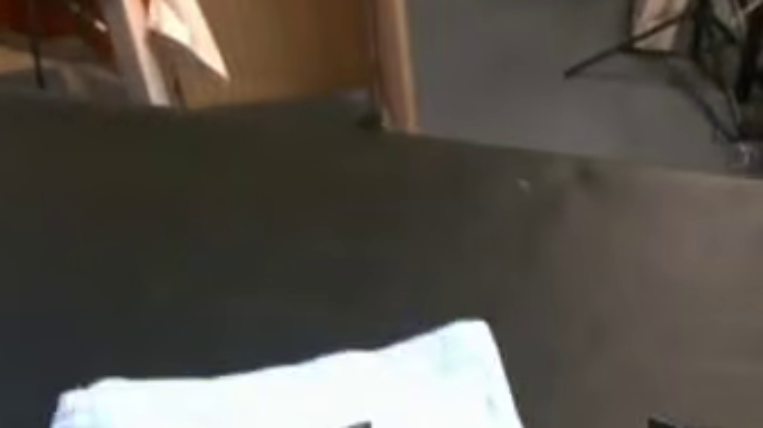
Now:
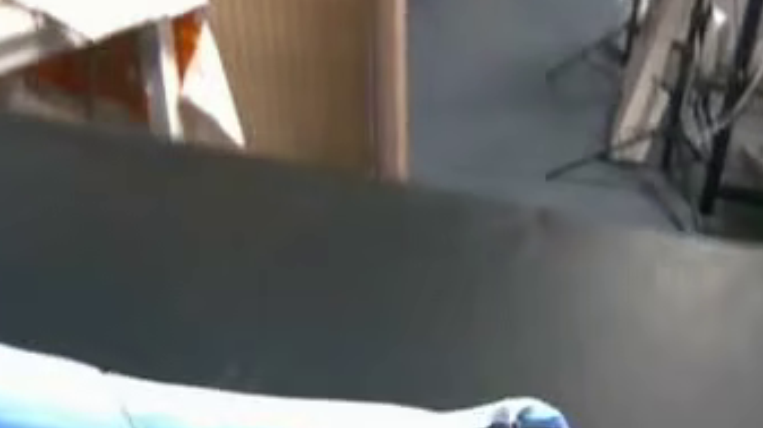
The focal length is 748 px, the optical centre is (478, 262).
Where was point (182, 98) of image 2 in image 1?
[149, 28]
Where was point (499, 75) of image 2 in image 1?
out of view
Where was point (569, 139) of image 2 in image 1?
[586, 31]
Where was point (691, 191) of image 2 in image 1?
[725, 78]
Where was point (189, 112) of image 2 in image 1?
[158, 42]
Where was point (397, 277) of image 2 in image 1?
[394, 282]
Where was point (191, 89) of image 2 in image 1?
[158, 16]
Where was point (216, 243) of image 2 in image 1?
[150, 250]
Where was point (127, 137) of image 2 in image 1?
[43, 102]
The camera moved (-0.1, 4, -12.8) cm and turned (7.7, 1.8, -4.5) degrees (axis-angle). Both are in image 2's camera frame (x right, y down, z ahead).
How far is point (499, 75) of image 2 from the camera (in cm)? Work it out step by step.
In image 1: out of view, so can't triangulate
Depth ≈ 324.3 cm
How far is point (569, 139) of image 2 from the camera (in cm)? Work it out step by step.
In image 1: (586, 31)
Lens distortion: small
With the camera's turn undone = (586, 31) rotated by (-7.7, -1.8, 4.5) degrees = (572, 146)
Disparity in y = 146 - 139 = 7 px, too small to triangulate
Depth ≈ 271.4 cm
